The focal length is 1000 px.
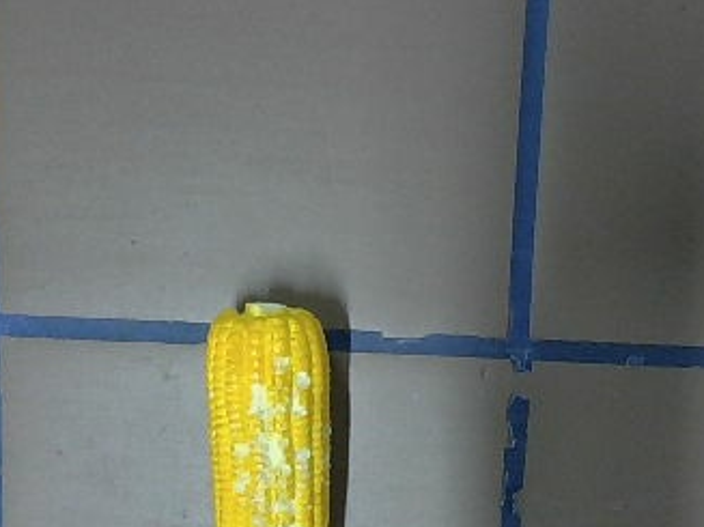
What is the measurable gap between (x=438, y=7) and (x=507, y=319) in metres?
0.138

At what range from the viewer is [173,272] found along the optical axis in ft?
1.494

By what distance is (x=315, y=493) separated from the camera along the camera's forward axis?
0.420 m

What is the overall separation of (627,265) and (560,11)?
11.3 centimetres

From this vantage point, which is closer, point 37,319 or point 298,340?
point 298,340

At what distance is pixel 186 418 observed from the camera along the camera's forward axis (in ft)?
1.513

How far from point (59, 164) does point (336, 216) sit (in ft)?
0.399

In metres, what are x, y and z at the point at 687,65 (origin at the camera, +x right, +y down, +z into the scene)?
(0.145, -0.086, 0.426)

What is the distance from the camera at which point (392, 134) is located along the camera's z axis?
1.445 feet

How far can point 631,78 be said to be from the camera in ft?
1.406

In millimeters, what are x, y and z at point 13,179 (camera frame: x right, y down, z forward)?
(-146, -36, 457)

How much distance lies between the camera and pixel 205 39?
44.4cm

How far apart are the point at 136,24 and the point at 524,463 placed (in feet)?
0.840

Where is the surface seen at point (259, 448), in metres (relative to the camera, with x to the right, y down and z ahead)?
(-0.038, 0.076, 0.410)

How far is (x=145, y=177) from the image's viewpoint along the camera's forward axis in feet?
1.483

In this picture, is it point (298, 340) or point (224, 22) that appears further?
point (224, 22)

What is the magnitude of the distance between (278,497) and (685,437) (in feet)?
0.609

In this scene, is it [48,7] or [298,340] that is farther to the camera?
[48,7]

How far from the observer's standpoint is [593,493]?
0.447 metres

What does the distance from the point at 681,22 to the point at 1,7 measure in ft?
0.948

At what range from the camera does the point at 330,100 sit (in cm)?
44.1
